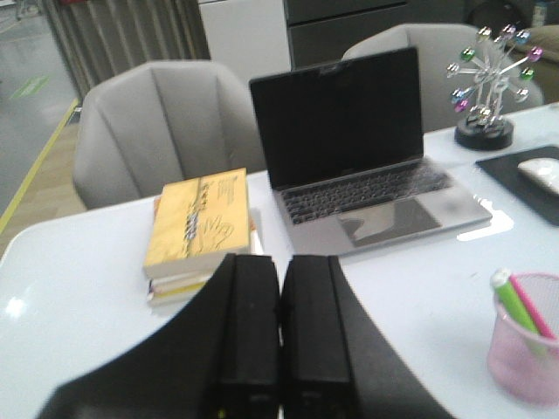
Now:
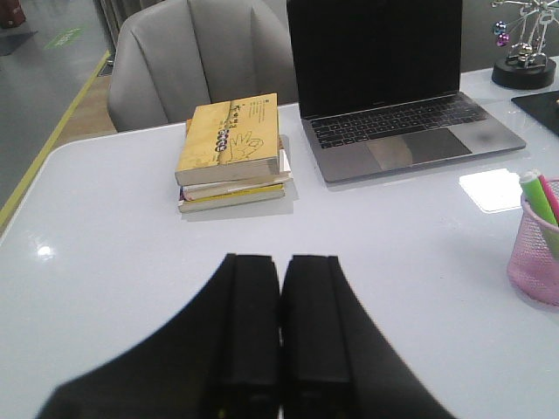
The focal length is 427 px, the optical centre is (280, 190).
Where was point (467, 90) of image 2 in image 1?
[432, 152]
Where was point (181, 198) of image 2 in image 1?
[150, 291]
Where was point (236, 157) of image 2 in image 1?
[206, 247]
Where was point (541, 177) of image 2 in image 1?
[511, 277]
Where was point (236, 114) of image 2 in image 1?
[205, 194]
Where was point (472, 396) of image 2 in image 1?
out of view
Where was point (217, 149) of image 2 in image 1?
[187, 237]
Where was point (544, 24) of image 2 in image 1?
[499, 91]
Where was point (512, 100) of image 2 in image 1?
[476, 164]
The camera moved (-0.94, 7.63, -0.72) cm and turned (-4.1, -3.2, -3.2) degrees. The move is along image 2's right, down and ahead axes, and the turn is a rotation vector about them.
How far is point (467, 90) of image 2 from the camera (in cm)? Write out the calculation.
Same point in image 1: (432, 152)
Lens distortion: small
Without the rotation = (432, 152) rotated by (4.1, 3.2, 3.2) degrees = (464, 129)
Parallax in y = 129 − 90 = 39 px
Pixels from centre = 129 − 190 = -61 px
Depth = (focal length × move down − pixels from centre × move ahead) ÷ parallax = (427 × 7.63 − (-61) × (-0.72)) ÷ 39 = (3258.01 − 43.92) ÷ 39 = 3214.09 ÷ 39 = 82.4 cm
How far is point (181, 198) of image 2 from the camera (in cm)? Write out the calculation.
Same point in image 1: (150, 291)
Lens distortion: small
Without the rotation = (150, 291) rotated by (4.1, 3.2, 3.2) degrees = (173, 251)
Parallax in y = 251 − 198 = 53 px
Pixels from centre = 251 − 190 = 61 px
Depth = (focal length × move down − pixels from centre × move ahead) ÷ parallax = (427 × 7.63 − 61 × (-0.72)) ÷ 53 = (3258.01 − (-43.92)) ÷ 53 = 3301.93 ÷ 53 = 62.3 cm
